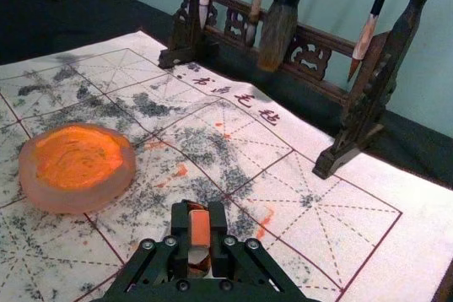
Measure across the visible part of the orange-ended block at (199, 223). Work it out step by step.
True size ≈ 1.6 cm
Endpoints: (199, 210), (199, 246)
Size in the image = 246 − 210 = 36 px
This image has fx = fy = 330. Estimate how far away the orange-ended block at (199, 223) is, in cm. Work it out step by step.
Depth = focal length × true size / size in the image = 330 × 1.6 / 36 = 14.7 cm
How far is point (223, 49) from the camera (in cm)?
51.8
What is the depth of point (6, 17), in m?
0.582
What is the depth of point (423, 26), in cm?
35.2
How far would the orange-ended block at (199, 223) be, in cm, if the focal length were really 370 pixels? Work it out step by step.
Depth = focal length × true size / size in the image = 370 × 1.6 / 36 = 16.4 cm
